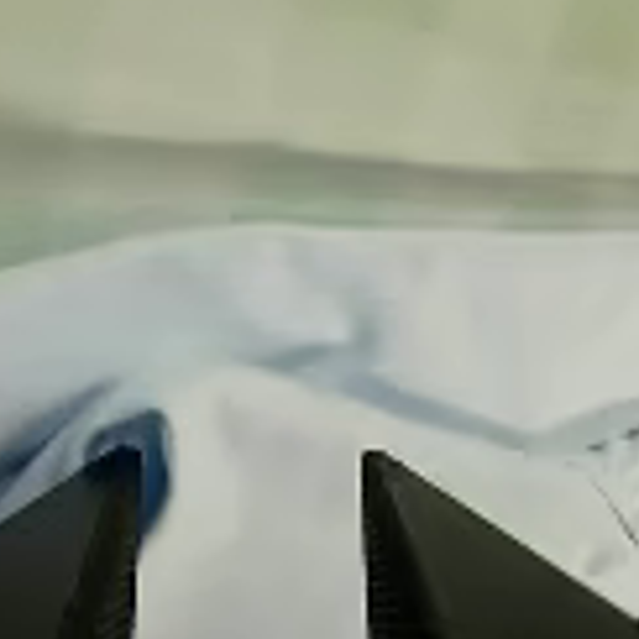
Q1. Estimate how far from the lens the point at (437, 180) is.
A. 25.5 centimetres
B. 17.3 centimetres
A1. A

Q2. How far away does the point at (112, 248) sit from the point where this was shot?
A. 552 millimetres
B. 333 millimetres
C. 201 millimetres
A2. C

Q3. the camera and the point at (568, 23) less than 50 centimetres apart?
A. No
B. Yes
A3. B

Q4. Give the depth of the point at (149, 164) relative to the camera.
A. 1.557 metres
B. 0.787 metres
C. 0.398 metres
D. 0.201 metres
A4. D

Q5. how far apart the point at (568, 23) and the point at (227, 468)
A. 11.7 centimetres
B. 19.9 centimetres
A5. A

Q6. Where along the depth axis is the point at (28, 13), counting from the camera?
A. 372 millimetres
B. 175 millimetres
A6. B

